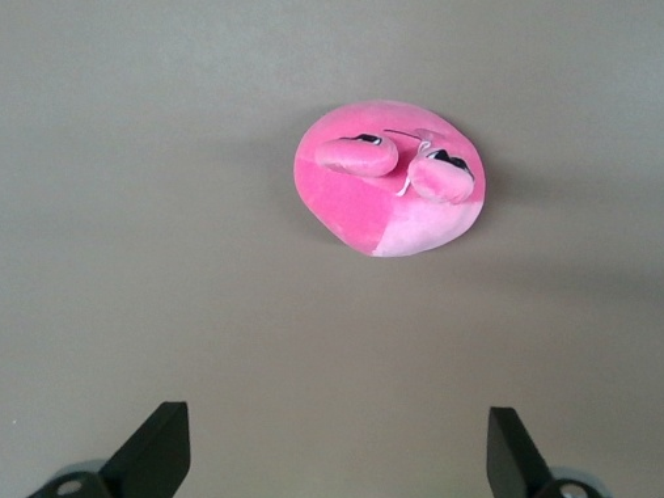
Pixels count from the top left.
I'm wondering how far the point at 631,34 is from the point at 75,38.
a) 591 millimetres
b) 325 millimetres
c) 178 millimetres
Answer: a
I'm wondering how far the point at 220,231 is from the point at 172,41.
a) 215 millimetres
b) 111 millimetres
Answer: a
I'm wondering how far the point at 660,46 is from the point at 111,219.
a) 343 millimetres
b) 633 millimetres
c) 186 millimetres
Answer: b
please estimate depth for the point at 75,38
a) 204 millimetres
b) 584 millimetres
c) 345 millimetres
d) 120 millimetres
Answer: b
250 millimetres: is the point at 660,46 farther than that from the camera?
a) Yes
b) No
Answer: a
